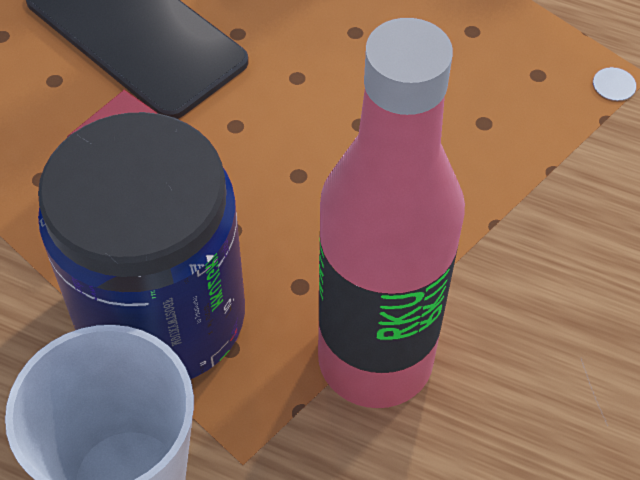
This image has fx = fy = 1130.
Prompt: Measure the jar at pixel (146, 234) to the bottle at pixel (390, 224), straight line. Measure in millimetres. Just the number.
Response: 109

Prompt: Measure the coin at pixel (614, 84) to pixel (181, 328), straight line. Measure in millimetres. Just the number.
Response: 319

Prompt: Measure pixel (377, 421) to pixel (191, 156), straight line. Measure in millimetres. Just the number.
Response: 166

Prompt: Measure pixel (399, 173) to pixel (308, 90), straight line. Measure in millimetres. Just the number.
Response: 267

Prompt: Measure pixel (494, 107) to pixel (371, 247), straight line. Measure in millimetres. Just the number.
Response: 254

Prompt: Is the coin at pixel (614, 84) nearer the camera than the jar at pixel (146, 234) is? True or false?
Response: false

